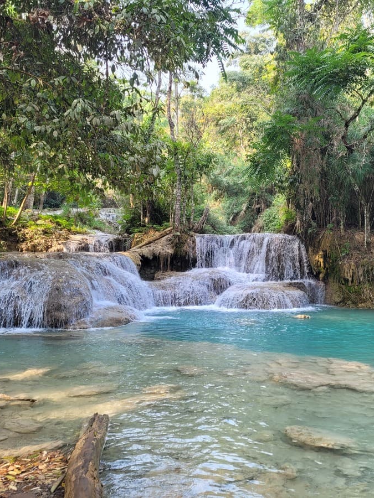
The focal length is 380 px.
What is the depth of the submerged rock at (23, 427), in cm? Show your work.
Endpoints: (3, 425), (43, 427)
Physical size ≈ 33.4 cm
Size in pixels = √((43 - 3)² + (427 - 425)²) = 40 px
Depth = focal length · physical size / size in pixels = 380 · 33.4 / 40 = 317.3 cm
